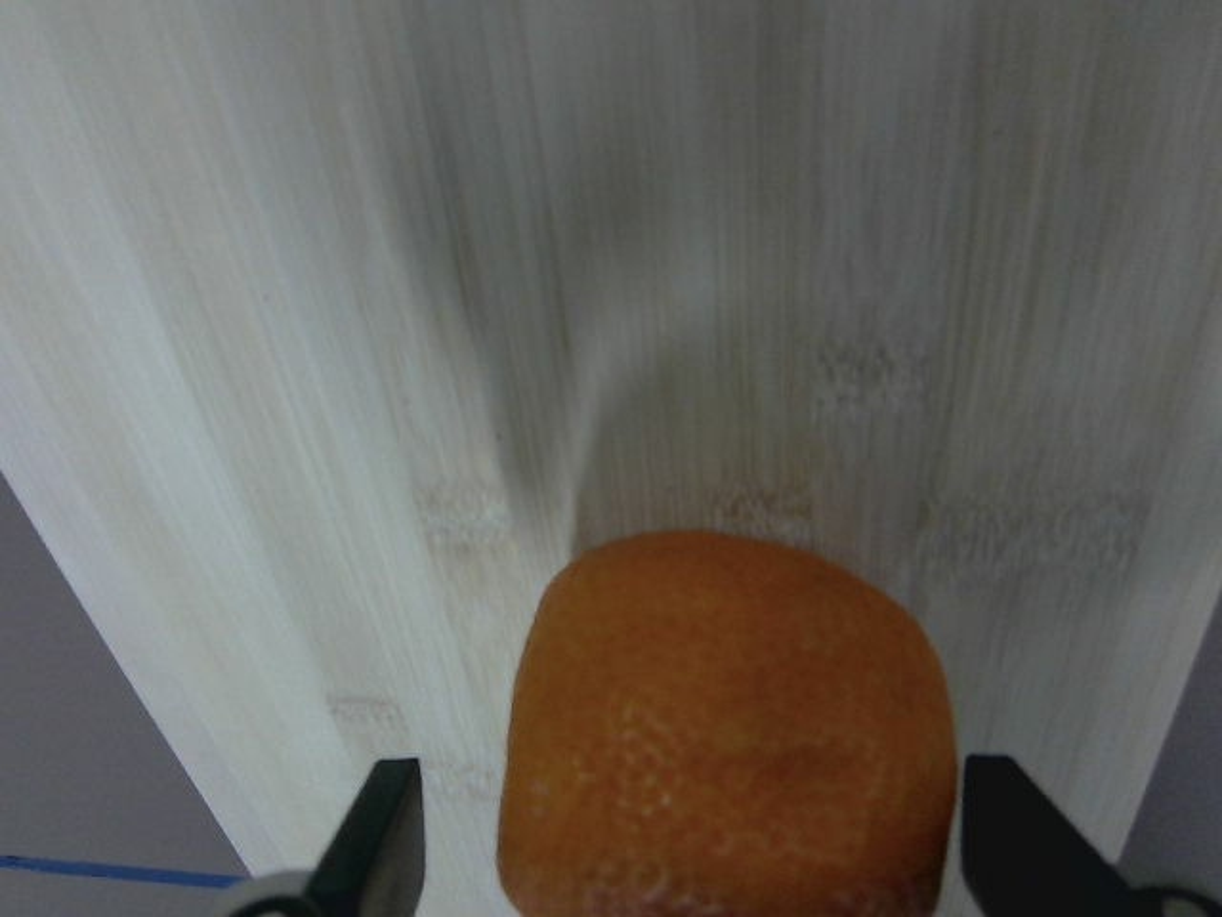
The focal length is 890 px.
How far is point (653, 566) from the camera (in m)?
0.138
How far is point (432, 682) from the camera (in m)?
0.206
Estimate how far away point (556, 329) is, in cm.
14.7
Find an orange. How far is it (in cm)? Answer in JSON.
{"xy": [732, 730], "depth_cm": 11.9}
